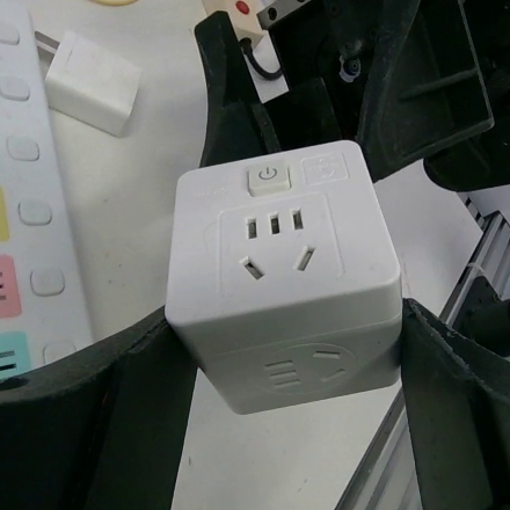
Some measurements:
The width of the white plug near (x=284, y=305) is 5.7 cm.
